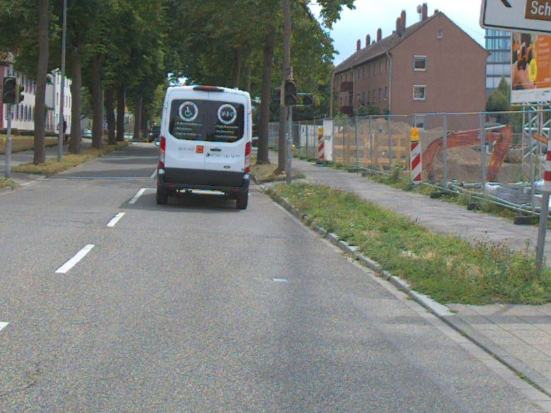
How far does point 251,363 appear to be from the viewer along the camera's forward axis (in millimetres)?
7481

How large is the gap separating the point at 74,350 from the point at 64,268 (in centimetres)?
432

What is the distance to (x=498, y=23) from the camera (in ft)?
35.7

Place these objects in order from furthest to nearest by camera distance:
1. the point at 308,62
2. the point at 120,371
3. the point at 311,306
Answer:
1. the point at 308,62
2. the point at 311,306
3. the point at 120,371

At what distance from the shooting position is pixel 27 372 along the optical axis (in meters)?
6.87

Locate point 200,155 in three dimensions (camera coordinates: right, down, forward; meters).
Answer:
(-1.55, -1.00, 22.07)

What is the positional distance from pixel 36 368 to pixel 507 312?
15.5ft

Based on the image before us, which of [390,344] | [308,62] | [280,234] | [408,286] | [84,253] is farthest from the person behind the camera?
[308,62]

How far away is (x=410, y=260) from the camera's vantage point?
1294 cm

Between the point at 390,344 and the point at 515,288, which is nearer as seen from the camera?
the point at 390,344

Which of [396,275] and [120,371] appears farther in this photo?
[396,275]

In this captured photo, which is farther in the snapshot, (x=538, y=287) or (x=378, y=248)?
(x=378, y=248)

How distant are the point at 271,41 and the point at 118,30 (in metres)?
19.9

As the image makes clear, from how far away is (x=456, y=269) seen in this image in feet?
38.9

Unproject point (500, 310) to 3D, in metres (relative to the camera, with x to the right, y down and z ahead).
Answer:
(2.11, 0.93, 10.26)

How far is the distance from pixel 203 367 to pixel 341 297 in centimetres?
367

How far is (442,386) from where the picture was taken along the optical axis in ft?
23.0

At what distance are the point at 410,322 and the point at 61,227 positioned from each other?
29.5 feet

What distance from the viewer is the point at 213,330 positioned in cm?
860

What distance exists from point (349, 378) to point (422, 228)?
36.8 ft

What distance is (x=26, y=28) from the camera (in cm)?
4787

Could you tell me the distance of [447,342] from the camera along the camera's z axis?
8628mm

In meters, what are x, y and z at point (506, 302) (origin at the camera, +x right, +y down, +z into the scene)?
(2.22, 0.88, 10.53)
